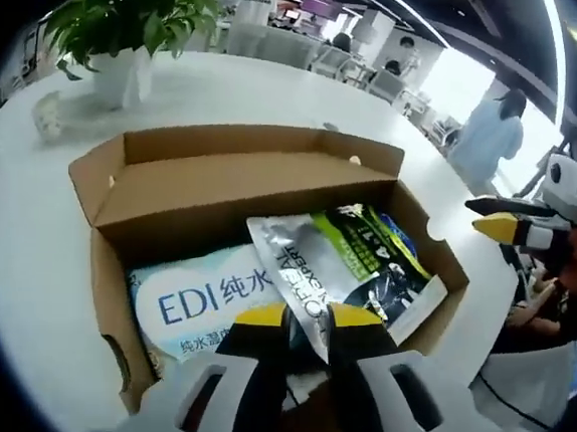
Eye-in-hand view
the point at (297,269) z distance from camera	14 centimetres.
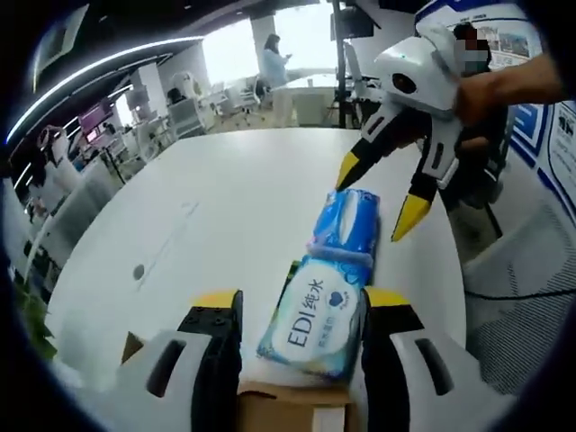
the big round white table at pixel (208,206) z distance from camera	42 centimetres.
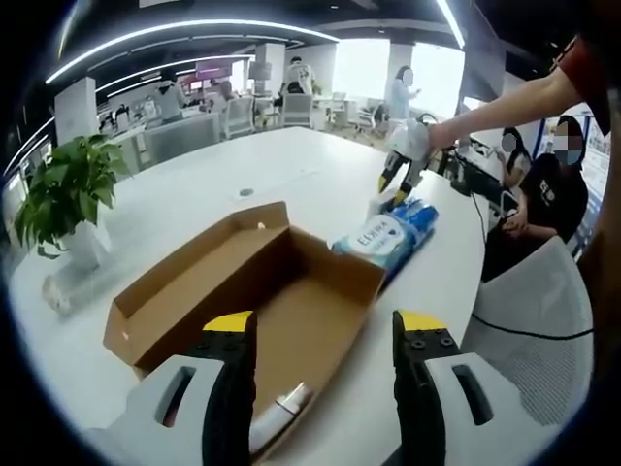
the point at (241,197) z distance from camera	52 centimetres.
